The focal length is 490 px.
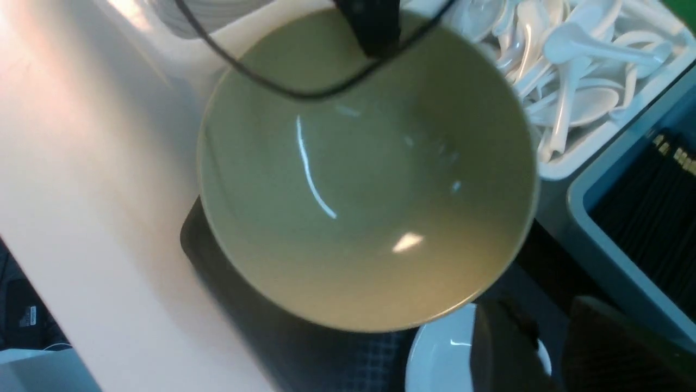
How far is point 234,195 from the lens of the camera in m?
0.328

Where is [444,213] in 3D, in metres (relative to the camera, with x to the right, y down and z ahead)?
(0.063, 0.006, 0.361)

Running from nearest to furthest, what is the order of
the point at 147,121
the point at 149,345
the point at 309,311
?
the point at 309,311 < the point at 149,345 < the point at 147,121

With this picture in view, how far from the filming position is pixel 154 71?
54.1 cm

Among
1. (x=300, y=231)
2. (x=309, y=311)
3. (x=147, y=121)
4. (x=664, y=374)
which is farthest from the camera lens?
(x=147, y=121)

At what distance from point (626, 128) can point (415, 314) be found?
335 mm

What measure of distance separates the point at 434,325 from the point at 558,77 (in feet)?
0.945

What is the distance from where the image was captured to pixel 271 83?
330 millimetres

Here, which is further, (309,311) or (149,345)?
(149,345)

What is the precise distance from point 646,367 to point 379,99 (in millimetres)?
303

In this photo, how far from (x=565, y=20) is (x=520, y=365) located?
1.675 feet

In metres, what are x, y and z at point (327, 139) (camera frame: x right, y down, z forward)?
(-0.023, -0.049, 0.368)

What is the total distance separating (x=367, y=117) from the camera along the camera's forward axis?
37.1cm

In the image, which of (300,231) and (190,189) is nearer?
(300,231)

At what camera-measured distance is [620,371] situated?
0.085 meters

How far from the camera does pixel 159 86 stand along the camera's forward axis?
534mm

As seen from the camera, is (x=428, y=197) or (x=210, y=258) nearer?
(x=428, y=197)

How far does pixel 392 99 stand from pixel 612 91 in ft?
0.878

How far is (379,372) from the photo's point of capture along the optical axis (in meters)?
0.445

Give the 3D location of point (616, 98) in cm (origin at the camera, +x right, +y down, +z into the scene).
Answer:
(25.6, -10.5, 49.2)

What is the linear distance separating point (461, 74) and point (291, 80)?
0.117 meters

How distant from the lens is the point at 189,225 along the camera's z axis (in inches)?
18.23

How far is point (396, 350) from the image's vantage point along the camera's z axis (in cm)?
45.4
